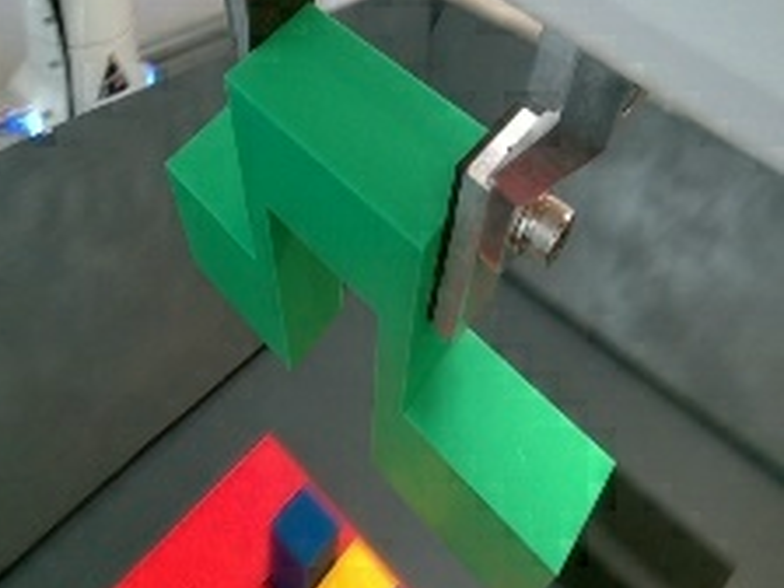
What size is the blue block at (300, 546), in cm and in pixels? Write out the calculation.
True size ≈ 5.1 cm
Edge pixels: (274, 585), (325, 509)
Apparent size = sqrt((325 - 274)^2 + (585 - 509)^2) = 92 px
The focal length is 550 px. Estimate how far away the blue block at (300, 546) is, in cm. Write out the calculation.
Distance from the camera = focal length * true size / apparent size = 550 * 5.1 / 92 = 30.5 cm
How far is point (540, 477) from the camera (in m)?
0.152
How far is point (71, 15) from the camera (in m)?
0.526
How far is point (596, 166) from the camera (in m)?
0.610
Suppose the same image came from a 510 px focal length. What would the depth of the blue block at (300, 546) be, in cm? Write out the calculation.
Distance from the camera = focal length * true size / apparent size = 510 * 5.1 / 92 = 28.3 cm
